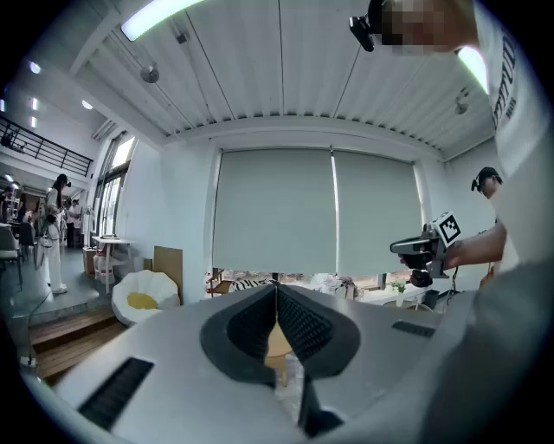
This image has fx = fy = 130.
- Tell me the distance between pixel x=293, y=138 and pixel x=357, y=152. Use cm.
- 104.7 cm
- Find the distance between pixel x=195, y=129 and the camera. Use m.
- 1.618 m
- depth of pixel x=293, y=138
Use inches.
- 66.9 in
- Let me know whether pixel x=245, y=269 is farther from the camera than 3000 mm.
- No
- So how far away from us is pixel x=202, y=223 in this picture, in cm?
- 156.6 cm
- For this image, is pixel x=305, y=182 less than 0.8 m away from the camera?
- No
